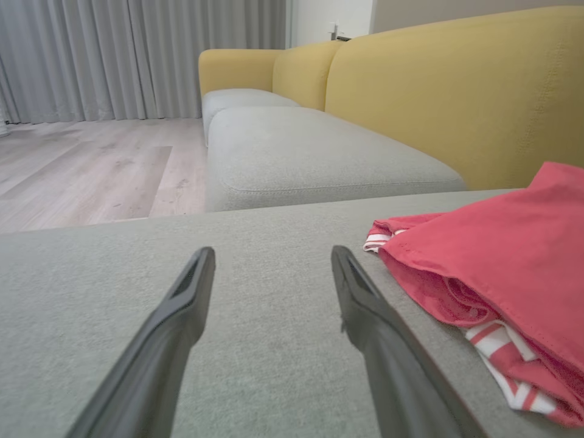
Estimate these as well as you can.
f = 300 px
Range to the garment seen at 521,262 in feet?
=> 0.7ft
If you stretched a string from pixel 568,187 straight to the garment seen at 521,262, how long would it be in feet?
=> 0.3ft
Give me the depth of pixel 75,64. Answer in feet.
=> 9.2ft
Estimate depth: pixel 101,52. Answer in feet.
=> 9.4ft
